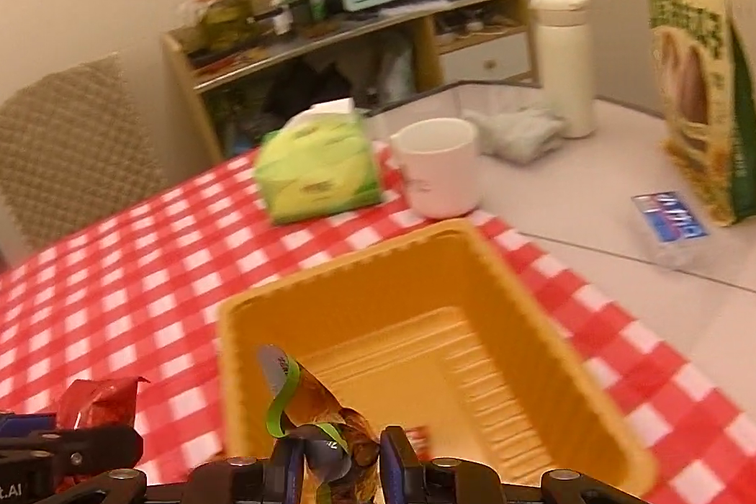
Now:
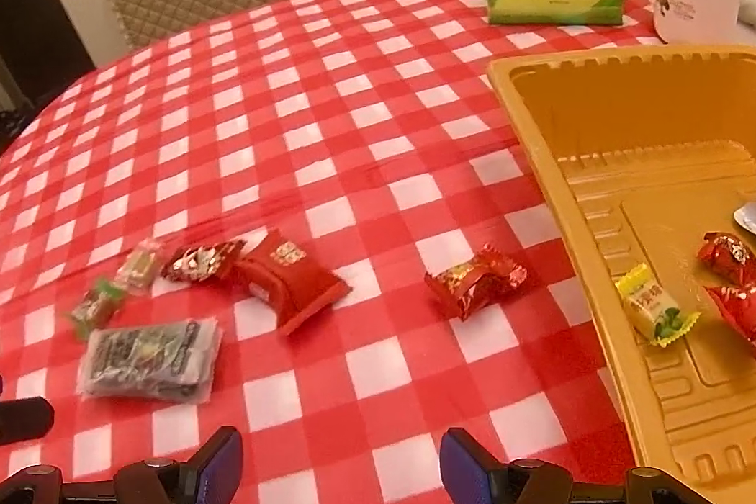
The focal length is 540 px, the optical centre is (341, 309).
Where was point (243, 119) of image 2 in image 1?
[88, 340]
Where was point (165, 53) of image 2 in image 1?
[36, 270]
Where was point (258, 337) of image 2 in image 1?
out of view
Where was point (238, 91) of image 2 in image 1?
[86, 313]
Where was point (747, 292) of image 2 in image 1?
hidden
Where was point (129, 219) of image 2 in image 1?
hidden
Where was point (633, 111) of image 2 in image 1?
[347, 310]
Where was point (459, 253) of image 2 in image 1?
[213, 448]
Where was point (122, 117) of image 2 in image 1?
[5, 335]
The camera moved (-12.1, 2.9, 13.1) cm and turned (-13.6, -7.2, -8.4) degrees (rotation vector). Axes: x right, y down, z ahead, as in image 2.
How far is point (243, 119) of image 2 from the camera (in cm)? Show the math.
Same point in image 1: (88, 340)
Lens distortion: too large to triangulate
Estimated depth ≈ 44.3 cm
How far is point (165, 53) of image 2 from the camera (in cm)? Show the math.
Same point in image 1: (36, 270)
Lens distortion: too large to triangulate
Estimated depth ≈ 60.4 cm
